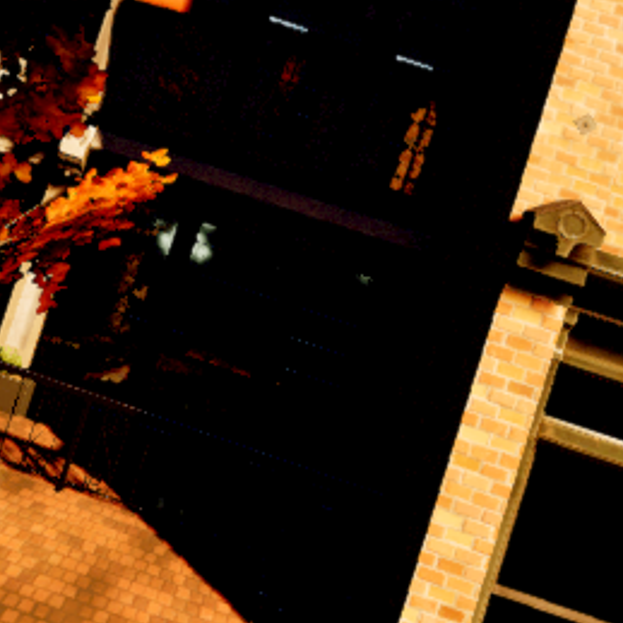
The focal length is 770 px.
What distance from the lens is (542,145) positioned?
604 cm

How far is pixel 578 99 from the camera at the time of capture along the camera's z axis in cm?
599

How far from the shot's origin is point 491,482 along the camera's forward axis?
6.34 metres

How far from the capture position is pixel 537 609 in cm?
689

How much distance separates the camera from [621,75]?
19.6ft

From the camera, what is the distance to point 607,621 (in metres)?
6.85

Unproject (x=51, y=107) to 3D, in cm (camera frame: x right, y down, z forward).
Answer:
(-142, -113, 395)

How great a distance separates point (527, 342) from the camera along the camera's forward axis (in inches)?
244

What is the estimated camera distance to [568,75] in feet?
19.6

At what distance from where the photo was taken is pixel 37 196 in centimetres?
1014

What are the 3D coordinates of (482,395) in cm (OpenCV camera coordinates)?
(127, 55, 624)
